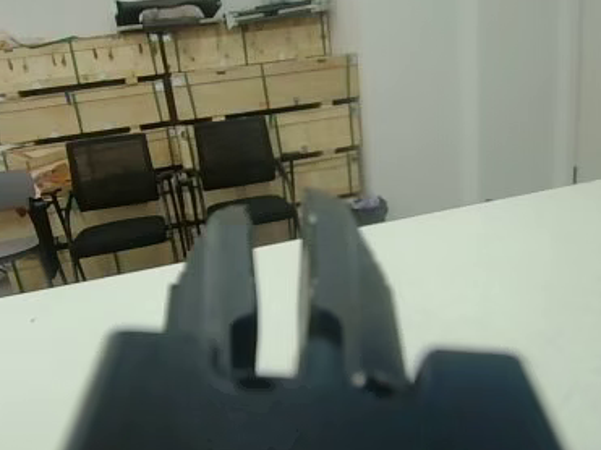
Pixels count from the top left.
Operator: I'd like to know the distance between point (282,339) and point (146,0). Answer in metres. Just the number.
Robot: 2.884
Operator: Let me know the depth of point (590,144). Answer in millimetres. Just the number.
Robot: 2745
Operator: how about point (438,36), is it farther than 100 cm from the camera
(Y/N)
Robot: Y
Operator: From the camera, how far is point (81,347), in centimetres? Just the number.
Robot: 42.7
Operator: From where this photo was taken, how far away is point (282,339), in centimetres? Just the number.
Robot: 40.4
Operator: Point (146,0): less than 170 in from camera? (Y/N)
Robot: Y
